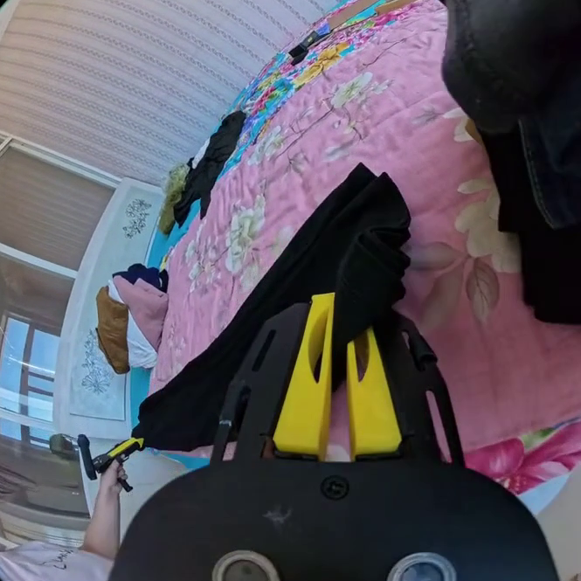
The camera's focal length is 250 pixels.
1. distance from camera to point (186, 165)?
165.0 cm
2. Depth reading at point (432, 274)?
23.0 cm
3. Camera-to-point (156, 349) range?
114.0 cm
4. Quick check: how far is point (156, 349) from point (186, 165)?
131.0 cm
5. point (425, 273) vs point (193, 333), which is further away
Point (193, 333)
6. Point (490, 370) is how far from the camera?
17.0 cm
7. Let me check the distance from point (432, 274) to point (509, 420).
17.3 cm
